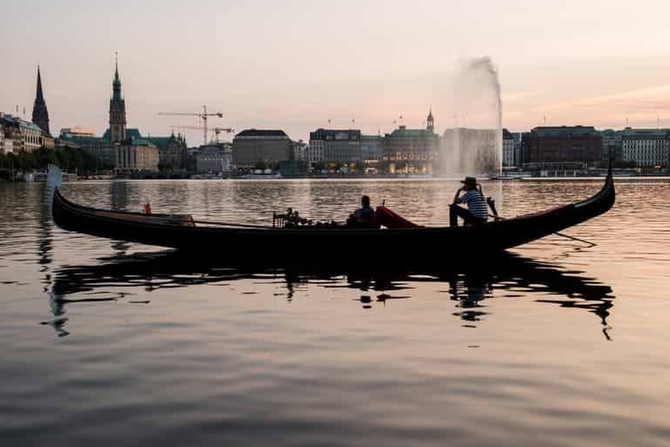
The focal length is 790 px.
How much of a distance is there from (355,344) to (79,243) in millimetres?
23899

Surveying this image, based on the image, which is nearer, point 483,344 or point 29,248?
point 483,344

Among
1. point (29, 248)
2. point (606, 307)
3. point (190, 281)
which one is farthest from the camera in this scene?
point (29, 248)

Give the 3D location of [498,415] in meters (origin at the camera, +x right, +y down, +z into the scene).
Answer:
(2.01, 2.35, 9.73)

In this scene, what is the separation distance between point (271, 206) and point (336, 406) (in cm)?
6198

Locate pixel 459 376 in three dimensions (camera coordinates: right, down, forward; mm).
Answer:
(1816, 2232, 11584)

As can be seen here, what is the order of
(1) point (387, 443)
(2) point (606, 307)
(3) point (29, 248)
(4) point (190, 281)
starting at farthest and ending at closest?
1. (3) point (29, 248)
2. (4) point (190, 281)
3. (2) point (606, 307)
4. (1) point (387, 443)

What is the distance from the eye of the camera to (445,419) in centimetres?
961

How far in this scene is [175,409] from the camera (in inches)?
392

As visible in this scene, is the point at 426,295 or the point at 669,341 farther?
the point at 426,295

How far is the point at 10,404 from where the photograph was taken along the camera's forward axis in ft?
33.5

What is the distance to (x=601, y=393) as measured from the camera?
10.7 m

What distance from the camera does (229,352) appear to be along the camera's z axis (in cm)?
1313

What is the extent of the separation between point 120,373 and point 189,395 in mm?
1687

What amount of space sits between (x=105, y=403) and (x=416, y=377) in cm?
435

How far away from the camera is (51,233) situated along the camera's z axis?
3985 centimetres

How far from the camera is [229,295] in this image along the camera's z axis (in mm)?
19507

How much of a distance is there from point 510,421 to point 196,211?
56174 millimetres

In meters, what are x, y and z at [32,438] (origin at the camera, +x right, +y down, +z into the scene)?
(-3.40, 2.42, 8.92)

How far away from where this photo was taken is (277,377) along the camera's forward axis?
37.8 ft

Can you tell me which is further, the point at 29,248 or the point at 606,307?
the point at 29,248

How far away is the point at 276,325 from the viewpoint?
15517 mm

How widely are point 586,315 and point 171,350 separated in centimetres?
873
